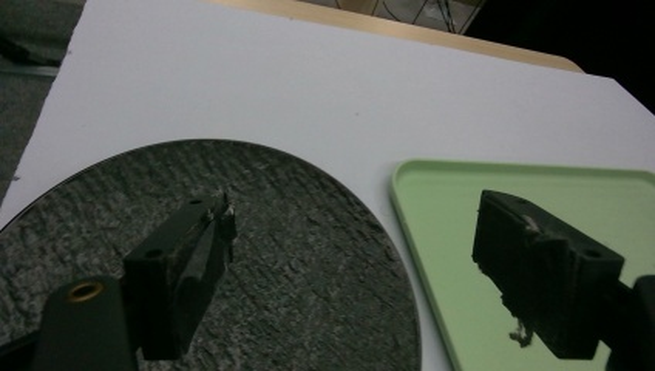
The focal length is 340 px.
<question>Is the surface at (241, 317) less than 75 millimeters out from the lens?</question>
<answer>No</answer>
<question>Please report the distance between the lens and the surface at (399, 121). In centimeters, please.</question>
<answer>About 33.5 centimeters</answer>
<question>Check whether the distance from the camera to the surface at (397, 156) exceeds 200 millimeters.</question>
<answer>Yes</answer>
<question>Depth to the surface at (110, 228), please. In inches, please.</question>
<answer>About 6.9 inches</answer>
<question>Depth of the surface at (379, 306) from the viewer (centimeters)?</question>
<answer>About 19.3 centimeters</answer>
